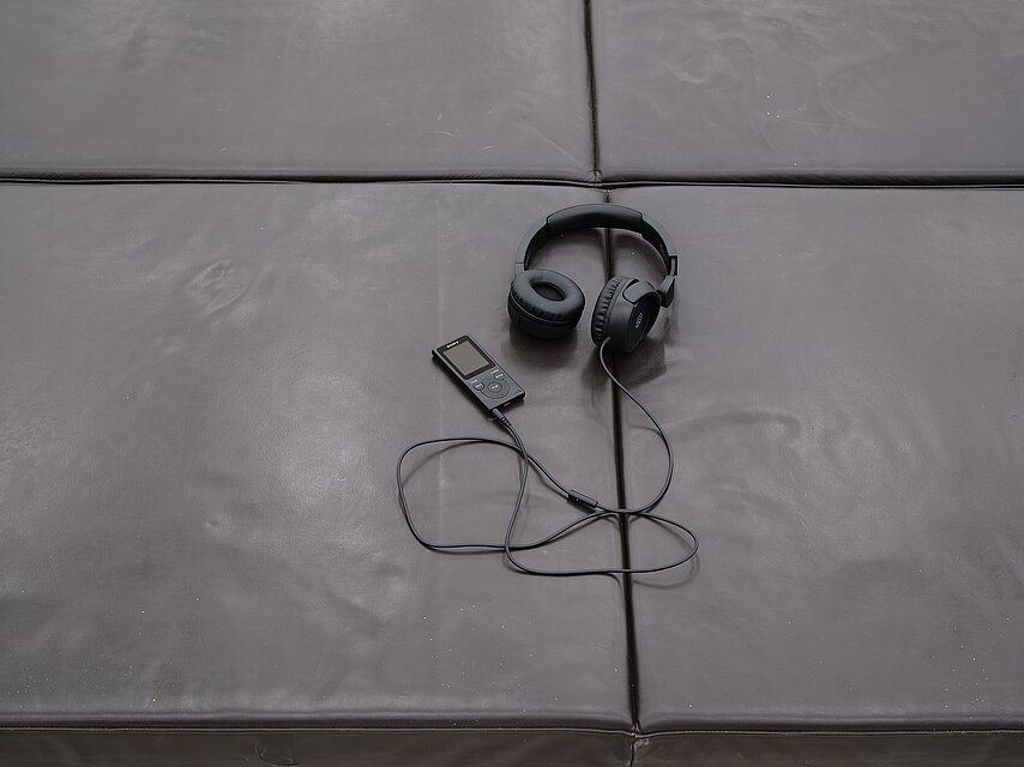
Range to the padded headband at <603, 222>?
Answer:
About 158.6 cm.
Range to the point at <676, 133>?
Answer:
About 171.5 cm.
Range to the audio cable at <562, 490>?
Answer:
About 141.7 cm.
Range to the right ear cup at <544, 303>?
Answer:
About 147.8 cm.
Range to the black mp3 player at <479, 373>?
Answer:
About 148.0 cm.
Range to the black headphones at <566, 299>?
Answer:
About 149.1 cm.
